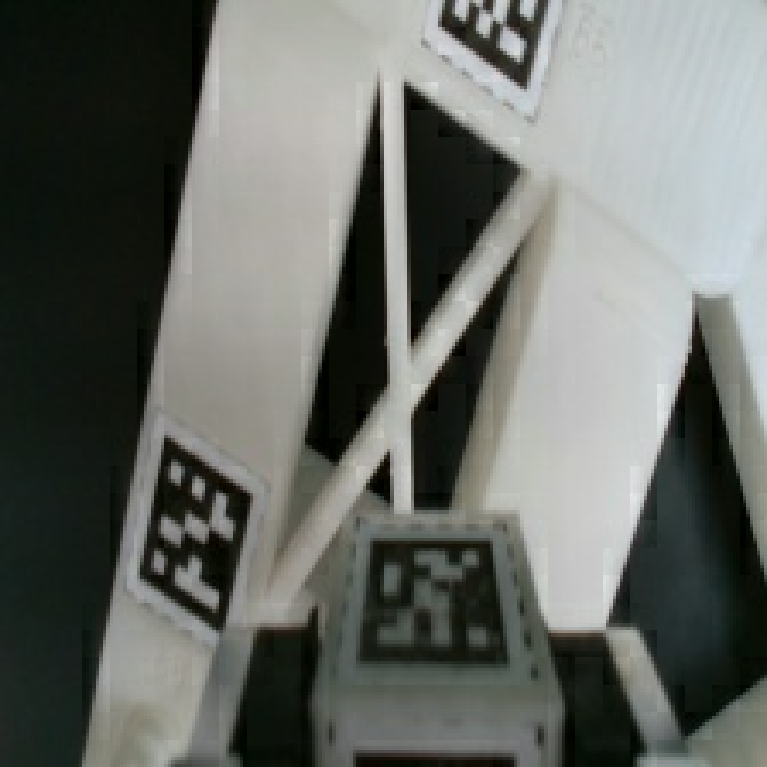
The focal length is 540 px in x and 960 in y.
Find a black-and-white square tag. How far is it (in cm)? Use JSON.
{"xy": [200, 508], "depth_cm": 12.4}
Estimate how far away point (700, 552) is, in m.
0.218
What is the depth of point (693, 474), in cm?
21.4
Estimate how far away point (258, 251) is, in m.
0.118
